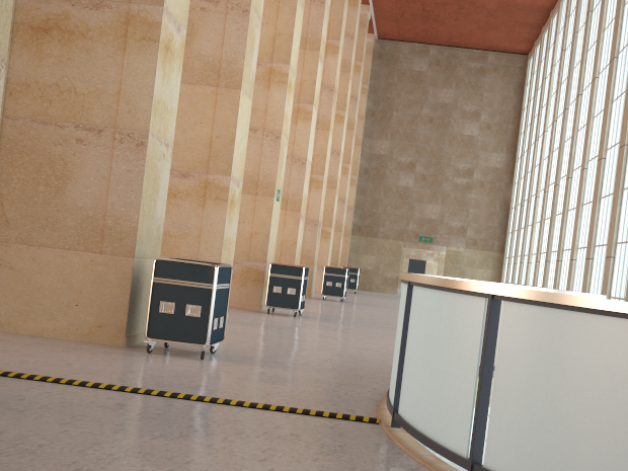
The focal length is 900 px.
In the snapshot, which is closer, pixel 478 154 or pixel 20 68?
pixel 20 68

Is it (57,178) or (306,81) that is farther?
(306,81)

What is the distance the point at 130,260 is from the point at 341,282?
25447 millimetres

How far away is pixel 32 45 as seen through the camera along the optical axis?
50.0 ft

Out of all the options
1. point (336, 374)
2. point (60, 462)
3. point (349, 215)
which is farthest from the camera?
point (349, 215)

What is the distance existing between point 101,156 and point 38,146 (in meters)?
1.06

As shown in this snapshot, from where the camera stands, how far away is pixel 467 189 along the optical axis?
61207 mm

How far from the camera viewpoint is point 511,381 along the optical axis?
731 cm

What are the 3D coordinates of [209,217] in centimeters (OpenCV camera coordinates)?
(-247, -42, 2151)

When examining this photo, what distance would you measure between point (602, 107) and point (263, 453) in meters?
27.6

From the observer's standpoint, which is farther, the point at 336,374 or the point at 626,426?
the point at 336,374

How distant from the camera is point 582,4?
40.3 metres

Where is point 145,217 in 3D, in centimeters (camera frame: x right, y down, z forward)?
(-281, -30, 1522)

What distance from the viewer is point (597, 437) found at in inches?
253

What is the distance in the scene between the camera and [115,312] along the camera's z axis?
1488cm

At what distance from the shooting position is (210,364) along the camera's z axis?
13.9 m

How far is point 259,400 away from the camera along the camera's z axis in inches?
433

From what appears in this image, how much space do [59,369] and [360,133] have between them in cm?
5038

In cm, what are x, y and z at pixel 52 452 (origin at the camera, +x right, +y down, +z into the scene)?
(-212, 176, 735)

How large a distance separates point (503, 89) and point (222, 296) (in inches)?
1958

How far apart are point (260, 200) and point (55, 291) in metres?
13.5

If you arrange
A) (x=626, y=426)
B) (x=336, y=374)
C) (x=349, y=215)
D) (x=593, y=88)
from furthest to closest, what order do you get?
(x=349, y=215) → (x=593, y=88) → (x=336, y=374) → (x=626, y=426)

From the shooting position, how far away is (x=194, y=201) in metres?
21.6
